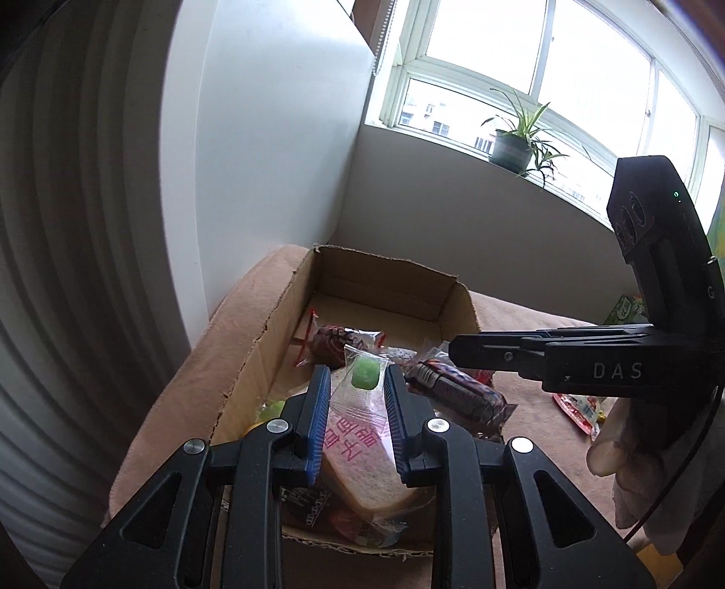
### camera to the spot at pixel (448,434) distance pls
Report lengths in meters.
roughly 0.071 m

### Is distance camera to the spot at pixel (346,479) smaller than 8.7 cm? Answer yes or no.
no

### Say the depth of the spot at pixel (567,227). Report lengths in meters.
roughly 0.649 m

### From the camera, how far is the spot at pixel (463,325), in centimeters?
roughly 25.5 cm

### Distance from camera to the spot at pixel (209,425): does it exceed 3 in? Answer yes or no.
yes

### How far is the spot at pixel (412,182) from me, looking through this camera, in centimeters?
roughly 69.1 cm

